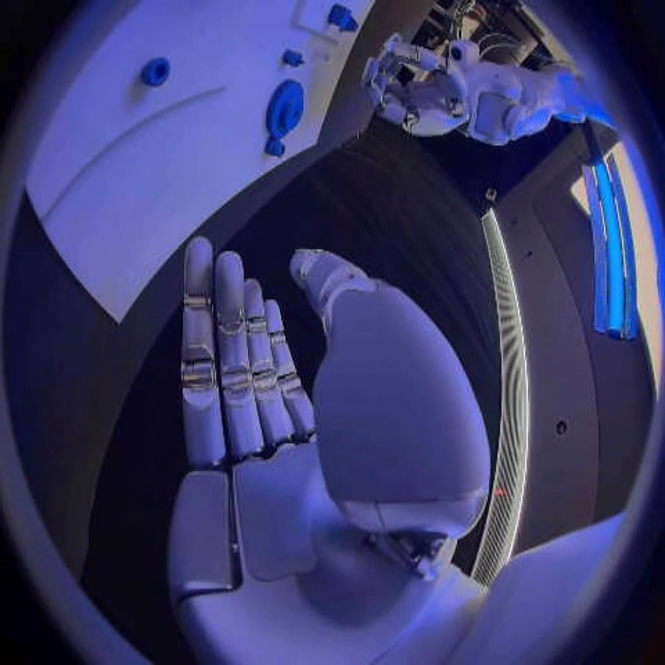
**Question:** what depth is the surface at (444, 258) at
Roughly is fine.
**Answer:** It's 128 centimetres away.

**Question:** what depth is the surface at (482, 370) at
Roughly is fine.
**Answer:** It's 117 centimetres away.

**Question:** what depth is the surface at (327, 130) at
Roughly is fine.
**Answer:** It's 32 centimetres away.

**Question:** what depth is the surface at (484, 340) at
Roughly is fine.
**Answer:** It's 128 centimetres away.

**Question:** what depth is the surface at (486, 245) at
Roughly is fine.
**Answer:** It's 196 centimetres away.

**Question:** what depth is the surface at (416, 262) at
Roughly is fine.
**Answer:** It's 111 centimetres away.

